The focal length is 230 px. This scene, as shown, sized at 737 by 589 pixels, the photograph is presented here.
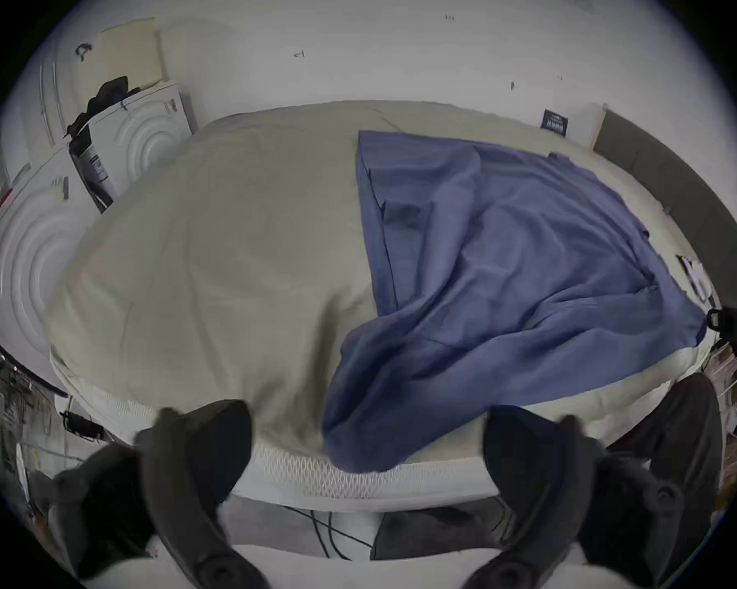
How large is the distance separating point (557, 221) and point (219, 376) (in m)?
0.388

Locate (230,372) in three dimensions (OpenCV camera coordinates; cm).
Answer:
(-9.8, 5.5, 14.0)

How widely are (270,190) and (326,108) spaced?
0.600 metres

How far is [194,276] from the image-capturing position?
191 mm

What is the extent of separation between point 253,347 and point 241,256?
9.9 centimetres

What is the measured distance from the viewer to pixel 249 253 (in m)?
0.203

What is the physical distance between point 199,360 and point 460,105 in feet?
4.159

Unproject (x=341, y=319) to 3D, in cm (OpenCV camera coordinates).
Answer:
(-2.0, 1.8, 16.8)

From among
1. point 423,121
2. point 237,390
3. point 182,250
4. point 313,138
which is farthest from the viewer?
point 423,121

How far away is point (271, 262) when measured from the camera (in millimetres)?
195

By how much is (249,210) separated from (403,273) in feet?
0.648

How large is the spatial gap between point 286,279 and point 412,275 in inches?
4.05

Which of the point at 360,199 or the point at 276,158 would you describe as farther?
the point at 276,158

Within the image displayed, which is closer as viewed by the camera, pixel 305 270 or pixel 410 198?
pixel 305 270

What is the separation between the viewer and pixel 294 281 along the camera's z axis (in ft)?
0.597

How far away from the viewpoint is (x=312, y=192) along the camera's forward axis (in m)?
0.257

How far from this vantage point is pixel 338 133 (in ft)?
1.290

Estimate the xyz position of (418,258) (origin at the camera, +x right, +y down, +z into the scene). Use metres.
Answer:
(0.043, -0.031, 0.196)

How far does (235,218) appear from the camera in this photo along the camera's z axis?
23.8 cm

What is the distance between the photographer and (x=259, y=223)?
229 millimetres

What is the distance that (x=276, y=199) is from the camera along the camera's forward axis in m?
0.254

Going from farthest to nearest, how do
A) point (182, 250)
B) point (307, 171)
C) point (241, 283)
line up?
point (307, 171) → point (182, 250) → point (241, 283)

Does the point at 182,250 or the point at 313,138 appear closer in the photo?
the point at 182,250
